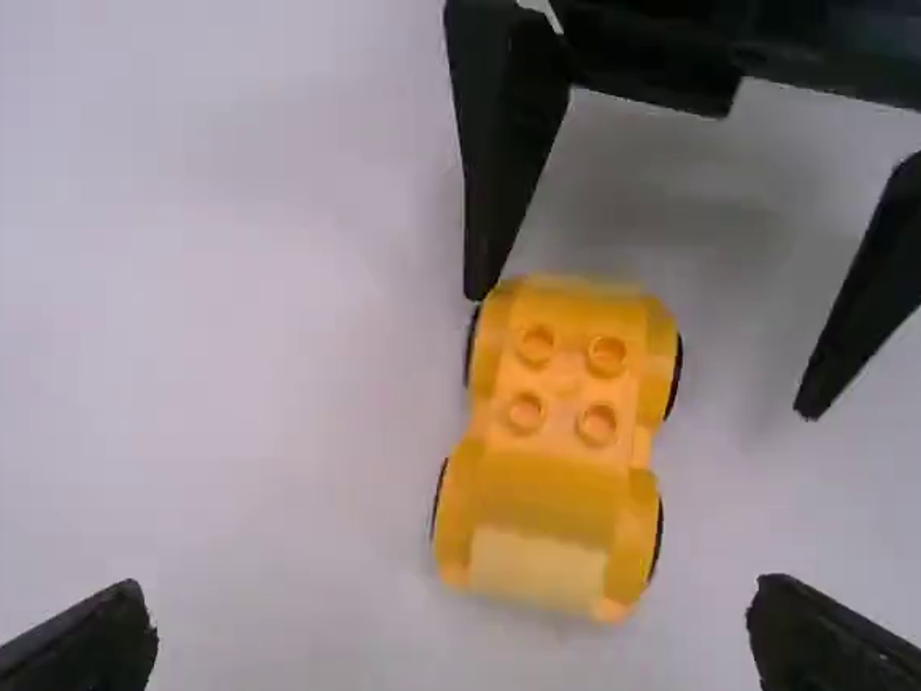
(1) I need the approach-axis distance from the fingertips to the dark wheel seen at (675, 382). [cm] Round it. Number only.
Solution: 8
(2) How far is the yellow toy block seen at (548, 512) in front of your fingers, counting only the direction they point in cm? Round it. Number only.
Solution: 5
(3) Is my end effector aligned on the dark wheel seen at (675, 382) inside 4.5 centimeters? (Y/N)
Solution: N
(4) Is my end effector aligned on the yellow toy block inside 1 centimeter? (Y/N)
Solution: N
